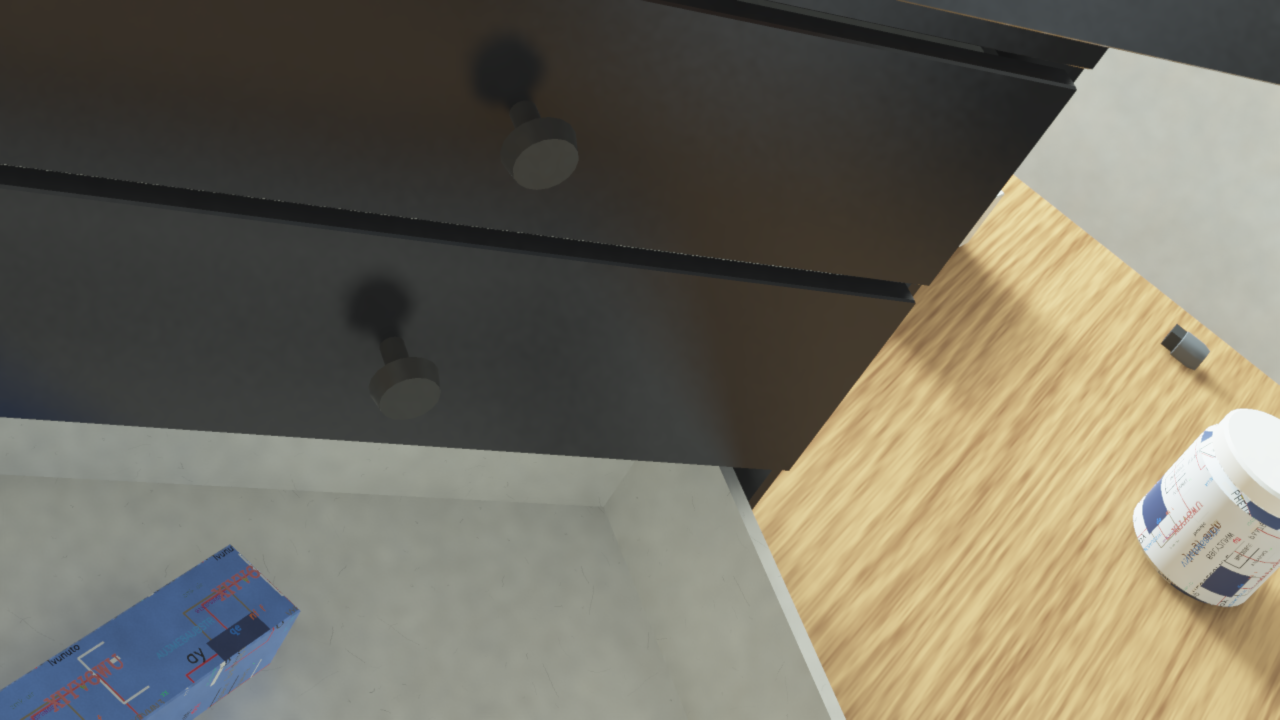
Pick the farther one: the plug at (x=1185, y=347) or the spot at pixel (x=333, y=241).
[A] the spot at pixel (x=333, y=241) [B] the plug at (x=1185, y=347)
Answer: B
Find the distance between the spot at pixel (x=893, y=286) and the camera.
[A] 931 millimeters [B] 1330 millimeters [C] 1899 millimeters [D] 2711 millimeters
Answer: A
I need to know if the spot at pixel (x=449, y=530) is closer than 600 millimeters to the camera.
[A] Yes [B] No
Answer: B
